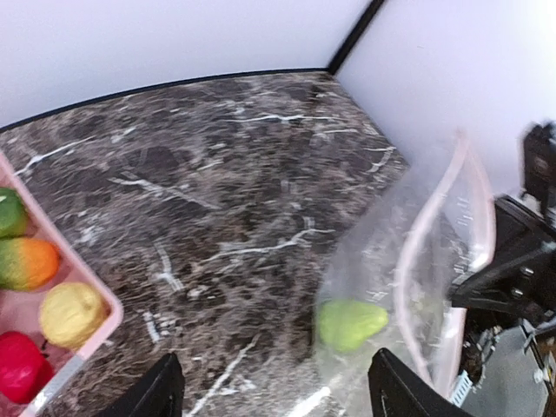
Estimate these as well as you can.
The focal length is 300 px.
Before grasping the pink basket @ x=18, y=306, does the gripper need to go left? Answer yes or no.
Yes.
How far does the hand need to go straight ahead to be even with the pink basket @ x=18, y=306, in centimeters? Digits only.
12.2
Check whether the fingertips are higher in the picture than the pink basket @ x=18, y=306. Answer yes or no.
No.
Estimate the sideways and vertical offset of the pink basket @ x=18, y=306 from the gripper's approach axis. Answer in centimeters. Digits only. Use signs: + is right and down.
-30.5, 12.2
